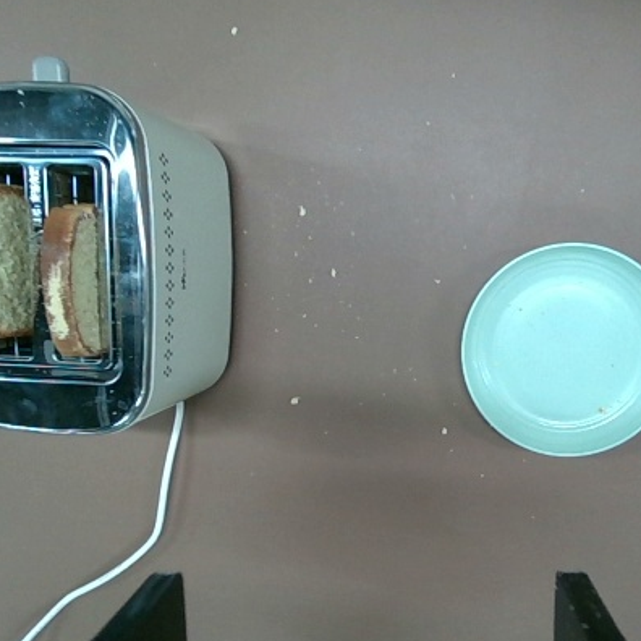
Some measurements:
Q1. How far is the toaster displaced sideways from the gripper fingers, in mm?
A1. left by 219 mm

Q2. Please estimate how far the toaster lies ahead of the gripper tips along its pointing axis. In mm, please.
A2. 273 mm

Q3. Find the gripper-frame vertical offset from the pointing axis to the toaster. In mm, please.
A3. up by 178 mm

